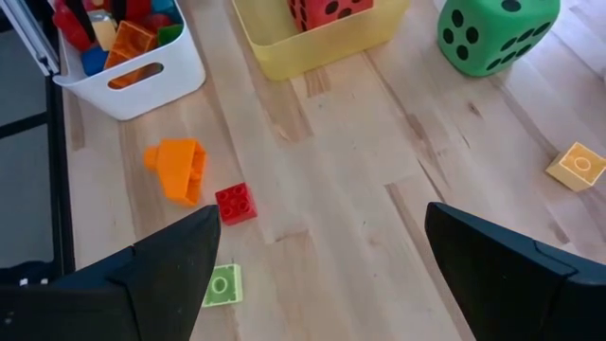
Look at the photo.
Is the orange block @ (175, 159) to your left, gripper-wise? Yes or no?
Yes
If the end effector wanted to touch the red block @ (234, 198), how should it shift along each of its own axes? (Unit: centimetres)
Left by 7.5 cm, then down by 7.6 cm, then forward by 17.3 cm
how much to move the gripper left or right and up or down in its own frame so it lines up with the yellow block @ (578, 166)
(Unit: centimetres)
Right by 24.2 cm, then down by 4.0 cm
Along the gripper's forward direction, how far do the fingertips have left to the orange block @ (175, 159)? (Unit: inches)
7.6 in
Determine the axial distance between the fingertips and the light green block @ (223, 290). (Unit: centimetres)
11.5 cm
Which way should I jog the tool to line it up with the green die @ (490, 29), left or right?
Right
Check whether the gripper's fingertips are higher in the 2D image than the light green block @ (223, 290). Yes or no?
Yes
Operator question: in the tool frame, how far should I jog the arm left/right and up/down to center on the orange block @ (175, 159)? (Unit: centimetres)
Left by 13.5 cm, then down by 4.3 cm
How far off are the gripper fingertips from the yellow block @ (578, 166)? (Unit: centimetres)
29.7 cm
